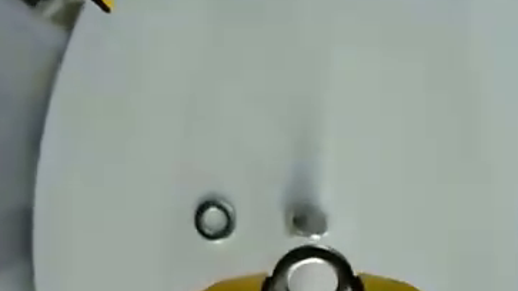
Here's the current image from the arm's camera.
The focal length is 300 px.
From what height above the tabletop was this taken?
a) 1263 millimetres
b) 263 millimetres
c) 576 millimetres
b

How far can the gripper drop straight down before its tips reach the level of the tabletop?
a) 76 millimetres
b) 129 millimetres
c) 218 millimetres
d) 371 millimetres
b

